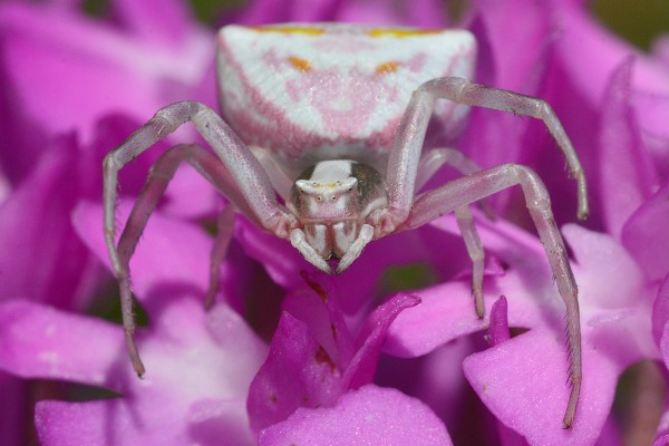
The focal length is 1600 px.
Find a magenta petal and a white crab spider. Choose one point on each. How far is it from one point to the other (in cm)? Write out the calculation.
Magenta petal: pixel (621, 153), depth: about 4.8 cm
White crab spider: pixel (341, 151), depth: about 4.8 cm
Offset in the image plane: about 0.8 cm
Depth offset = 4.8 - 4.8 = 0.0 cm
Straight-line distance = sqrt(offset in the image plane^2 + depth offset^2) = sqrt(0.8^2 + 0.0^2) = 0.8 cm
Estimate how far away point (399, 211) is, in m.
0.047
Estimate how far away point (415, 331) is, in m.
0.045
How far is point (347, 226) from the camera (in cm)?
4.6
